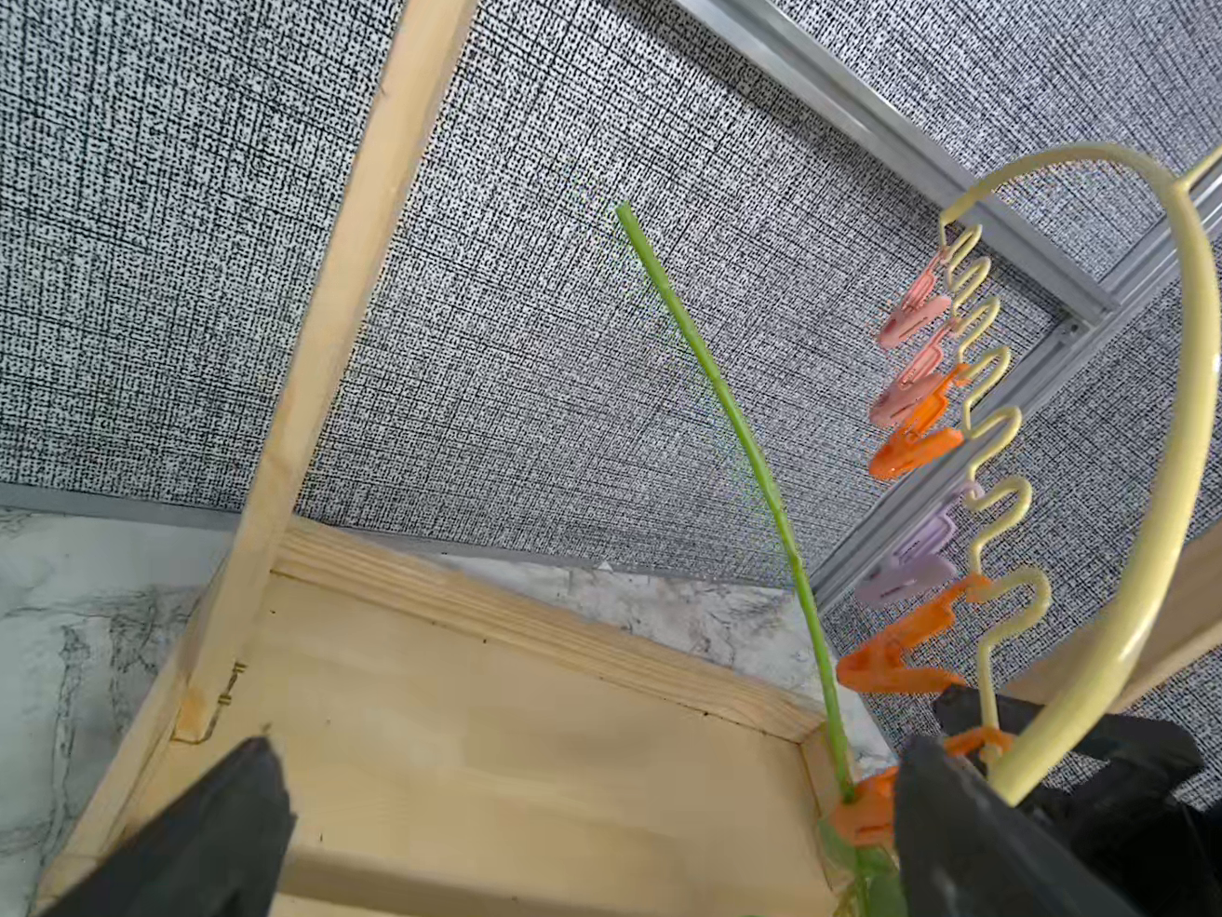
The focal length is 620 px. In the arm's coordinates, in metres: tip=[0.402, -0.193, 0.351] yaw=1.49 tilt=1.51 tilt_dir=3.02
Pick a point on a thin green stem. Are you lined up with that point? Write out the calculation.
Thin green stem: pixel (627, 221)
Where the gripper would land, going straight down: below the image
Error right in the image ≈ 0.054 m
Error up in the image ≈ 0.424 m
Image right, in the arm's axes = (cos(yaw), sin(yaw)) = (cos(1.49), sin(1.49)) = (0.081, 0.997)
Image up, in the arm's axes = (-sin(yaw), cos(yaw)) = (-0.997, 0.081)
Move = error right · image right + error up · image up = 0.054 · (0.081, 0.997) + 0.424 · (-0.997, 0.081) = (-0.418, 0.088) m
Target = tip + move = (0.402, -0.193) + (-0.418, 0.088) = (-0.016, -0.105) m
Length of the move = √((-0.418)² + 0.088²) = 0.427 m
Lined up (within 0.02 m)? 0.427 ≥ 0.02, so no
